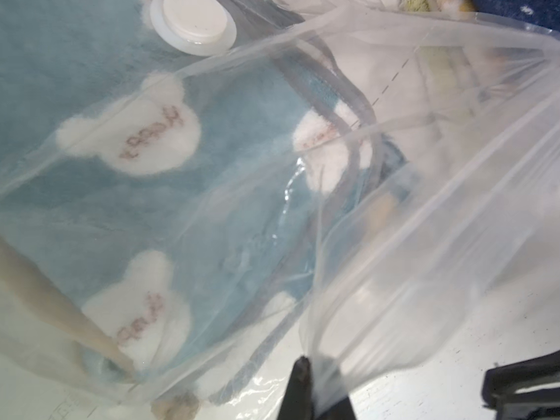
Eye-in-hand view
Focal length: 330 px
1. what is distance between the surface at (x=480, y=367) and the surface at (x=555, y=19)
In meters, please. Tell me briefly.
0.289m
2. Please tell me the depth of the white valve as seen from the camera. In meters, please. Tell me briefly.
Somewhere near 0.203m.
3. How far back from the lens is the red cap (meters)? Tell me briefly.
I can't find the red cap in this picture.
